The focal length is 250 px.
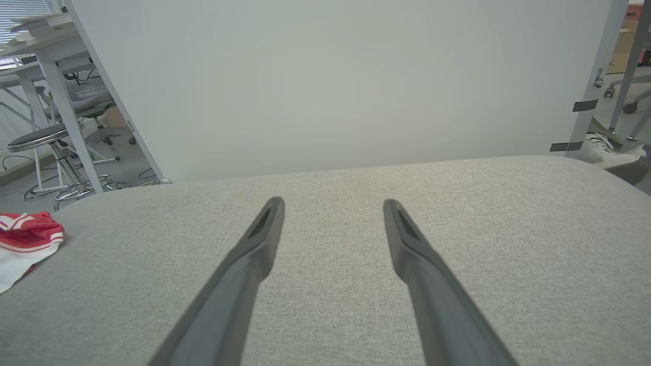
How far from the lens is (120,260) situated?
31.4 cm

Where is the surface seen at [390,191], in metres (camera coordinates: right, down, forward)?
(0.093, 0.014, 0.356)

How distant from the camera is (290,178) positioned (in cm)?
45.6

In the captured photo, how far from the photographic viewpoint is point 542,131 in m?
0.540

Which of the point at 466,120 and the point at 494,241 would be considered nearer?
the point at 494,241

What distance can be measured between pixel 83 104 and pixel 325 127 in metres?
2.441

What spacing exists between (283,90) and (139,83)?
42.3 cm

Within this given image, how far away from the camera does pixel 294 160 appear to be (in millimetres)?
711

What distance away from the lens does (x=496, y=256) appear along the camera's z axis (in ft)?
0.771

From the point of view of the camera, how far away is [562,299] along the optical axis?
0.191 metres

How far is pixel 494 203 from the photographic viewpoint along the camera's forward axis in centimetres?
30.3

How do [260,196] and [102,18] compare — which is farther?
[102,18]

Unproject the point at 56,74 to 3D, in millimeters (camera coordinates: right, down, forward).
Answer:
(-1035, -412, 902)

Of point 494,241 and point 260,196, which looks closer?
point 494,241

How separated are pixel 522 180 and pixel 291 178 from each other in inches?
13.93

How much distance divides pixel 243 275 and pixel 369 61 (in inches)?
21.98

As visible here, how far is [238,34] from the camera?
1.829 ft
